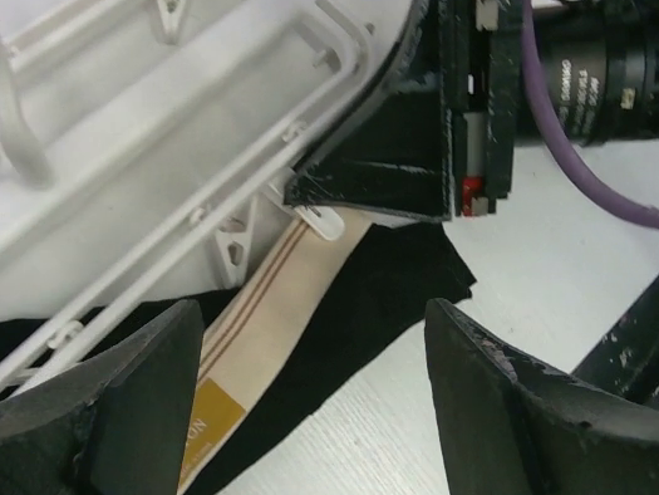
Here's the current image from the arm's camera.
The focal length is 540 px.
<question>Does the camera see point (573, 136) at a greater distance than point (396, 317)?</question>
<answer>no</answer>
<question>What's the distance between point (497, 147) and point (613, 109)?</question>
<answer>4.4 cm</answer>
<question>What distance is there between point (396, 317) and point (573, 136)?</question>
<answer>13.0 cm</answer>
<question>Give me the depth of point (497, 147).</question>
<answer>20.8 cm</answer>
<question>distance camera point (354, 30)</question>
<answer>29.5 cm</answer>
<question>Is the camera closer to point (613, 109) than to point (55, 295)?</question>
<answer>yes</answer>
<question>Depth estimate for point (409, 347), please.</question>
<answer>29.8 cm</answer>
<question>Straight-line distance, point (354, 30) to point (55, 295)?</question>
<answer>20.4 cm</answer>
